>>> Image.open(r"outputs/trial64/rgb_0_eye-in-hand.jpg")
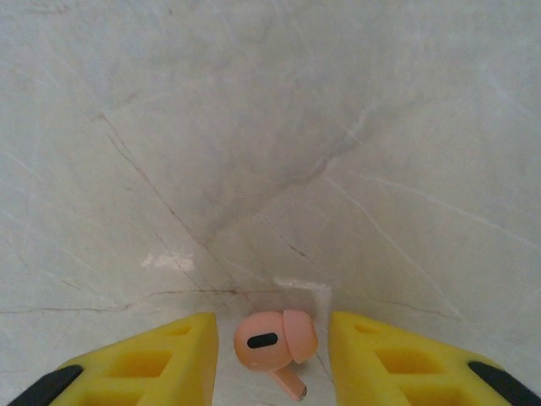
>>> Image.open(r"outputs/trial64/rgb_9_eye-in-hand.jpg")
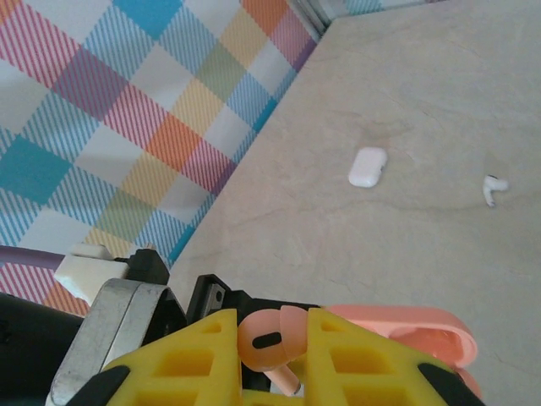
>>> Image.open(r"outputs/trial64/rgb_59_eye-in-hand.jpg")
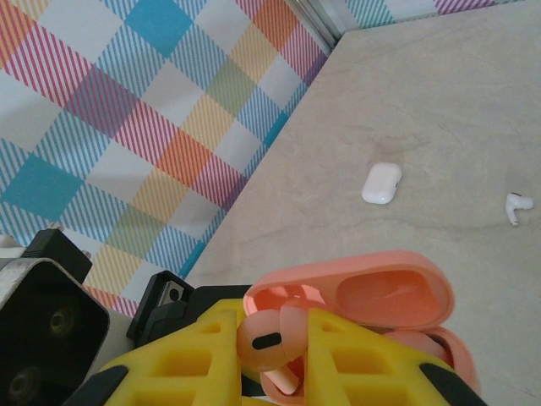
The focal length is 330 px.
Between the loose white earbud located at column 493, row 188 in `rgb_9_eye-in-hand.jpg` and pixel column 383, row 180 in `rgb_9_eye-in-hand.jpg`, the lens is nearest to the loose white earbud located at column 493, row 188 in `rgb_9_eye-in-hand.jpg`.
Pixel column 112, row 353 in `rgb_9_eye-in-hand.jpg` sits 4.0 inches from the camera.
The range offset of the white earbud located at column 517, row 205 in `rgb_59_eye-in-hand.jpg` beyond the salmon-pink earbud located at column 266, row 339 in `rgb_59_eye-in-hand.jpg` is 9.7 inches.
